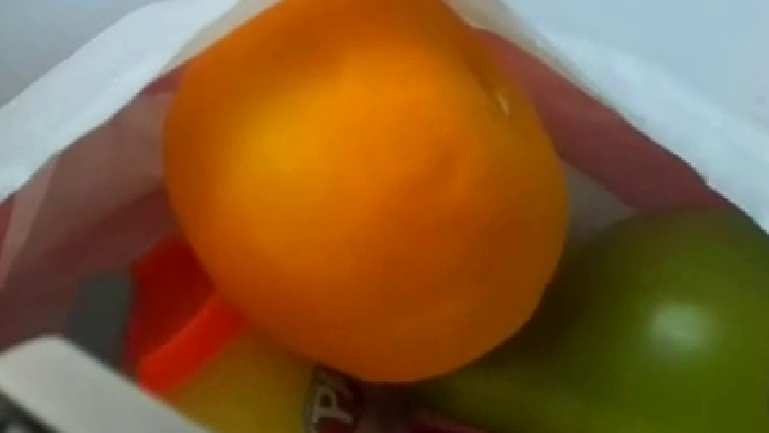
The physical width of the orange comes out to 6.0 cm.
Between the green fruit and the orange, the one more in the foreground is the orange.
